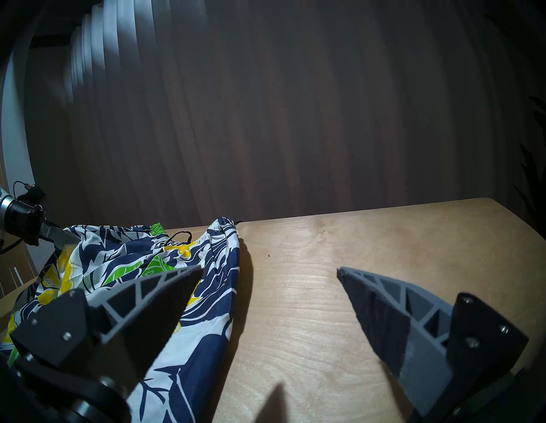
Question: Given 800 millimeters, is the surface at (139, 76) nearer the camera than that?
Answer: no

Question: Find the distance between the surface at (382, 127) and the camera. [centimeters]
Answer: Close to 80.6 centimeters.

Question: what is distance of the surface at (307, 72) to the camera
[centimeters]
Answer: The camera is 85.0 centimeters from the surface at (307, 72).

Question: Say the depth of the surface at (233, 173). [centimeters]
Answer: Maybe 116.6 centimeters.

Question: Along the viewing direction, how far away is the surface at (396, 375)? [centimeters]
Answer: That's 6.0 centimeters.

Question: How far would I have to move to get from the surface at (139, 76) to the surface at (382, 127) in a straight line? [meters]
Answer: My estimate is 1.490 meters.

